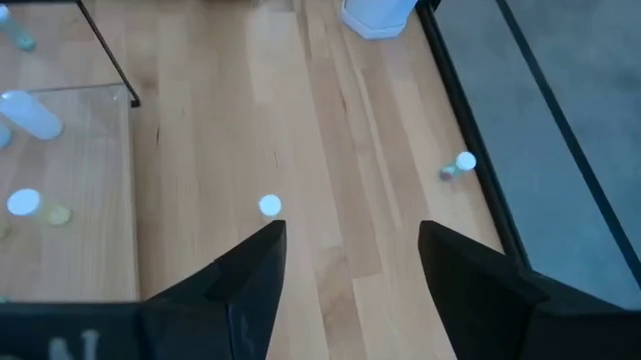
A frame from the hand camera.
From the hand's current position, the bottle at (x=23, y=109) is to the left.
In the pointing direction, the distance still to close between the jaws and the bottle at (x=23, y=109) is 0.256 m.
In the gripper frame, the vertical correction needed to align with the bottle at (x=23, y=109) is 0.004 m up.
